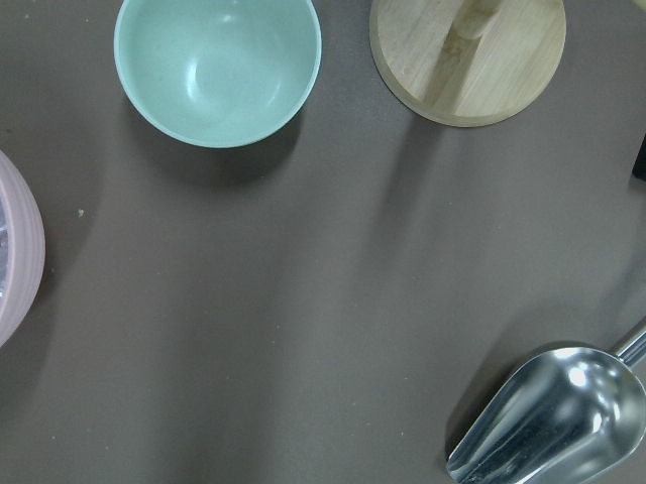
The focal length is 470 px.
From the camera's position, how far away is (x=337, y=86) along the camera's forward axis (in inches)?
14.27

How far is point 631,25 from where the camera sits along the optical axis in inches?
14.47

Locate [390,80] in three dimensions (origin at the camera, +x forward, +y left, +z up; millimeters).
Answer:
(358, -51, 123)

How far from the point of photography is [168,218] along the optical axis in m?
0.36

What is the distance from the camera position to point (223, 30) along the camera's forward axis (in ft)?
1.14

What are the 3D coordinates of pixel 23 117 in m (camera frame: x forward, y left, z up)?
(0.357, 0.230, 0.094)

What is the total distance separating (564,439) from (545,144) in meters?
0.22

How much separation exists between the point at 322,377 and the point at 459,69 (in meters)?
0.26

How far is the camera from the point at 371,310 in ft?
1.18

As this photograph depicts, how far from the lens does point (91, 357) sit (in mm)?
355

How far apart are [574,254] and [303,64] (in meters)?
0.25

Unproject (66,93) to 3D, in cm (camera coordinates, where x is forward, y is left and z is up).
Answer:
(35.8, 19.8, 11.3)

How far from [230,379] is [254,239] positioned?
4.29 inches

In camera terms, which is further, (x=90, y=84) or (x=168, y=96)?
(x=90, y=84)

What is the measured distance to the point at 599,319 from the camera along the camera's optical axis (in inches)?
14.30

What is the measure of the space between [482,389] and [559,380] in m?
0.06

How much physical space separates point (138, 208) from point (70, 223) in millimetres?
53

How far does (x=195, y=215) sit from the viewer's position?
0.36 m

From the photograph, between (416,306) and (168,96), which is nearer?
(168,96)

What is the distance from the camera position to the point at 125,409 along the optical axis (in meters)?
0.35
